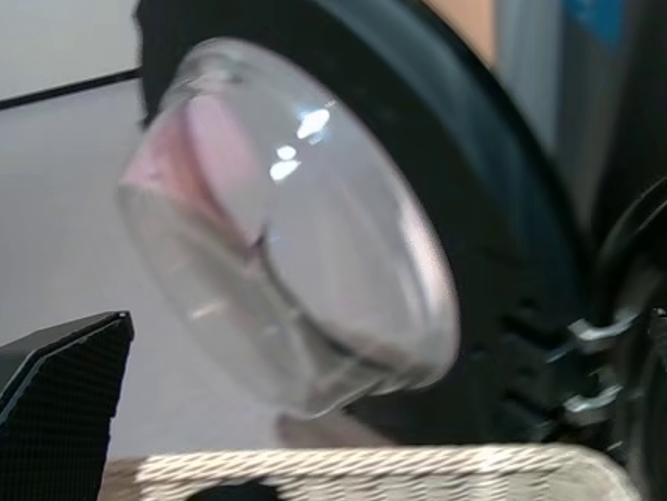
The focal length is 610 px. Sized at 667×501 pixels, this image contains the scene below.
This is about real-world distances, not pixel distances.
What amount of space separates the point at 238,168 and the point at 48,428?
324 millimetres

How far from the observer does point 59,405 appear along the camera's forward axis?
3.16 inches

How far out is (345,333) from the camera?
0.39 m

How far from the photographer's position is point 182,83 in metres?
0.43

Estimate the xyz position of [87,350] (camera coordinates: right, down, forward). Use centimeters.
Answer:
(-3.6, 1.5, 8.9)

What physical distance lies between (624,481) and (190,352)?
0.77 m

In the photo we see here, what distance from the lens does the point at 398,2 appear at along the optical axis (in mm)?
293

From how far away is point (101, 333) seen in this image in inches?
3.67

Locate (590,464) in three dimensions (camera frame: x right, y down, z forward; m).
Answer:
(0.156, 0.130, 0.364)

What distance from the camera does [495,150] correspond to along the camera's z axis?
11.49 inches

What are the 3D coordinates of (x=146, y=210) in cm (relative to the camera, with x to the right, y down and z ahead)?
(-14.2, -3.0, 46.6)

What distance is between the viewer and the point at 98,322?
0.09 m

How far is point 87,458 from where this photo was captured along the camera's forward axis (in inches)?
3.40

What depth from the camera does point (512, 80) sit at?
313 millimetres
